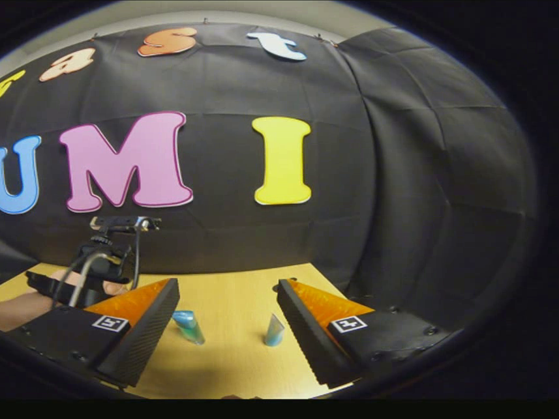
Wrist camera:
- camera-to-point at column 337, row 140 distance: 551 mm
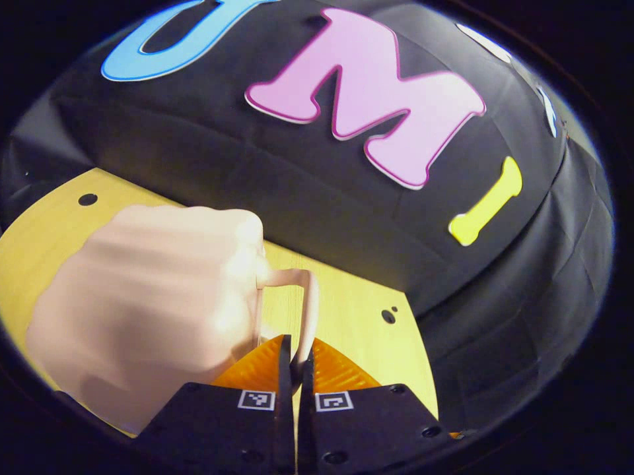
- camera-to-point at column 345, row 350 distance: 401 mm
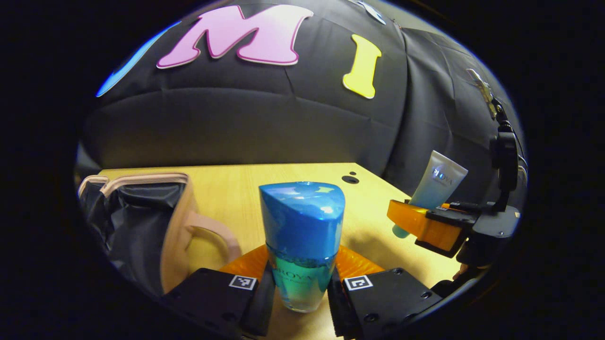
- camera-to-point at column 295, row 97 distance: 342 mm
